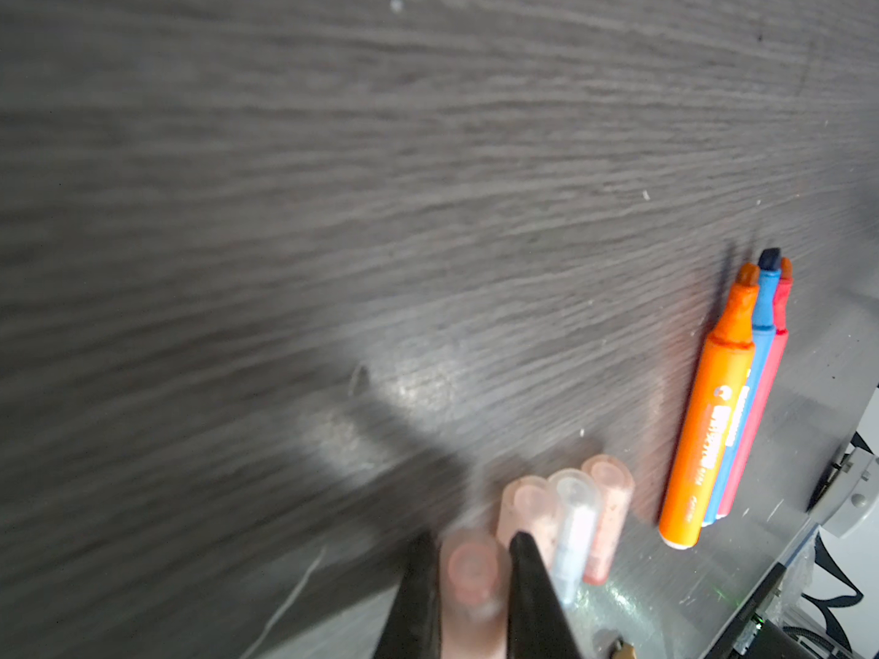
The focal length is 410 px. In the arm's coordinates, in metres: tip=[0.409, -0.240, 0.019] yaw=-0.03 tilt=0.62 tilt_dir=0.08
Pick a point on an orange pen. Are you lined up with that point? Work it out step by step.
Orange pen: at (728, 350)
Spot straight below the gripper: (448, 537)
Offset right in the image ≈ 0.107 m
Offset up in the image ≈ 0.021 m
Image right, in the arm's axes = (cos(yaw), sin(yaw)) = (cos(-0.03), sin(-0.03)) = (1.000, -0.030)
Image up, in the arm's axes = (-sin(yaw), cos(yaw)) = (0.030, 1.000)
Move = offset right × image right + offset up × image up = 0.107 × (1.000, -0.030) + 0.021 × (0.030, 1.000) = (0.108, 0.018) m
New position = tip + move = (0.409, -0.240) + (0.108, 0.018) = (0.517, -0.222) m
Distance to move = √(0.108² + 0.018²) = 0.109 m
Lined up (within 0.02 m)? 0.109 ≥ 0.02, so no
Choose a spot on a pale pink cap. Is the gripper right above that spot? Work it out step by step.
Pale pink cap: at (605, 468)
Spot straight below the gripper: (448, 537)
Offset right in the image ≈ 0.053 m
Offset up in the image ≈ -0.002 m
Image right, in the arm's axes = (cos(yaw), sin(yaw)) = (cos(-0.03), sin(-0.03)) = (1.000, -0.030)
Image up, in the arm's axes = (-sin(yaw), cos(yaw)) = (0.030, 1.000)
Move = offset right × image right + offset up × image up = 0.053 × (1.000, -0.030) + (-0.002) × (0.030, 1.000) = (0.053, -0.004) m
New position = tip + move = (0.409, -0.240) + (0.053, -0.004) = (0.462, -0.244) m
Distance to move = √(0.053² + (-0.004)²) = 0.053 m
Lined up (within 0.02 m)? 0.053 ≥ 0.02, so no
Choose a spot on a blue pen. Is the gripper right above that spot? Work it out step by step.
Blue pen: at (769, 258)
Spot straight below the gripper: (448, 537)
Offset right in the image ≈ 0.124 m
Offset up in the image ≈ 0.049 m
Image right, in the arm's axes = (cos(yaw), sin(yaw)) = (cos(-0.03), sin(-0.03)) = (1.000, -0.030)
Image up, in the arm's axes = (-sin(yaw), cos(yaw)) = (0.030, 1.000)
Move = offset right × image right + offset up × image up = 0.124 × (1.000, -0.030) + 0.049 × (0.030, 1.000) = (0.125, 0.045) m
New position = tip + move = (0.409, -0.240) + (0.125, 0.045) = (0.534, -0.195) m
Distance to move = √(0.125² + 0.045²) = 0.133 m
Lined up (within 0.02 m)? 0.133 ≥ 0.02, so no
